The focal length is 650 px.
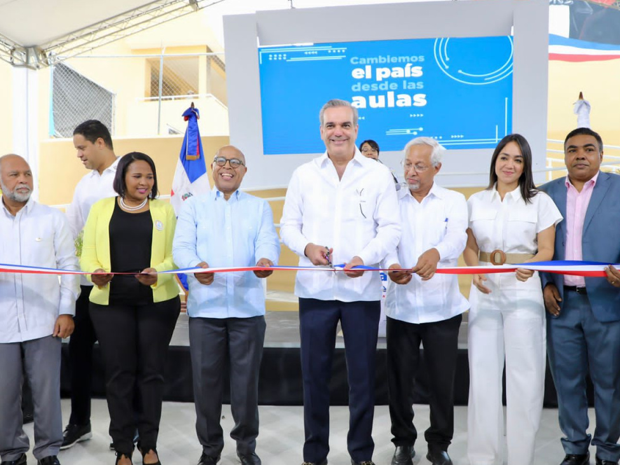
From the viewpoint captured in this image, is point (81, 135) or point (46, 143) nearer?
point (81, 135)

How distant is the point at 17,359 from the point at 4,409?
24cm

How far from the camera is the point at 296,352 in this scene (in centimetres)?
433

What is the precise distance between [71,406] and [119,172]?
1468 millimetres

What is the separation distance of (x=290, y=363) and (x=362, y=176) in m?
1.73

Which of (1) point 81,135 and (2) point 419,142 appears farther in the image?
(1) point 81,135

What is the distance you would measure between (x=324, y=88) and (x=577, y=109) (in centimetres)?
270

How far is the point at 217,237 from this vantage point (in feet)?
10.4

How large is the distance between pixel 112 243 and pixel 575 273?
2128 millimetres

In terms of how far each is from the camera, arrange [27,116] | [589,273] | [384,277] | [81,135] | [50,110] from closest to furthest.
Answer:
[589,273] → [81,135] → [384,277] → [27,116] → [50,110]

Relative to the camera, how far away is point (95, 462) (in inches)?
134

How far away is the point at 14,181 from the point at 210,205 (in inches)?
35.8

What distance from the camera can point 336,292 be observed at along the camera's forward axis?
3.00 m

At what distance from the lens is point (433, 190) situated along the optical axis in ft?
10.3

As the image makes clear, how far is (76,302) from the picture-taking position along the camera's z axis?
356cm

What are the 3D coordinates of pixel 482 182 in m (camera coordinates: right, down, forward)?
(1.69, -0.48, 6.34)

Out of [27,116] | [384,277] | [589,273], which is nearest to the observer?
[589,273]

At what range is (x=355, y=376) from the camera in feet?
9.97

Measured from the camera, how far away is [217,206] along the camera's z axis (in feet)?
10.4

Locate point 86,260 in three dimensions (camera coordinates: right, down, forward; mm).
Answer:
(-1050, 132, 3117)

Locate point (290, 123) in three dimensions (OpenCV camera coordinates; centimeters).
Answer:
(-17, -97, 584)

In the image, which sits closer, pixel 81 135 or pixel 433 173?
pixel 433 173

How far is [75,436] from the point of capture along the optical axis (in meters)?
3.62
